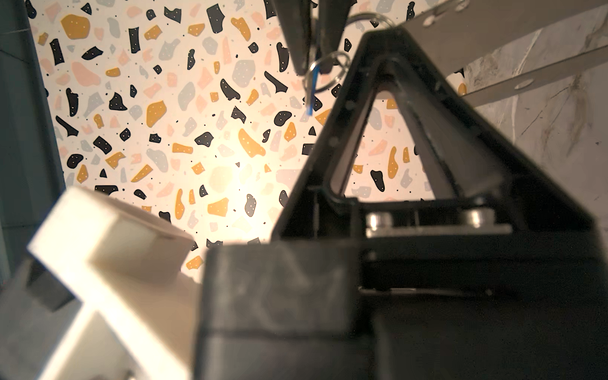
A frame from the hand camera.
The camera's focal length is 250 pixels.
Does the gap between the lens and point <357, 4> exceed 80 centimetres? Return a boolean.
false
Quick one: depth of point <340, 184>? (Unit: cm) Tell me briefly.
I'd say 6.3 centimetres.
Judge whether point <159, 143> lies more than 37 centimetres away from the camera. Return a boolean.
true
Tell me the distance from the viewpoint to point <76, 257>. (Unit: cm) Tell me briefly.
Point <76, 257> sits about 6.4 centimetres away.
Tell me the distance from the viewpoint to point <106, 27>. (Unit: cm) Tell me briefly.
62.3 centimetres.
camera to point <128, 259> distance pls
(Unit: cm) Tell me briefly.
It's roughly 6.9 centimetres from the lens.
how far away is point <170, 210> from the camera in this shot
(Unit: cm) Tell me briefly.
Close to 60.4 centimetres.
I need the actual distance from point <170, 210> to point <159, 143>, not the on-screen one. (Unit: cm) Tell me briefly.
I'd say 15.0 centimetres.
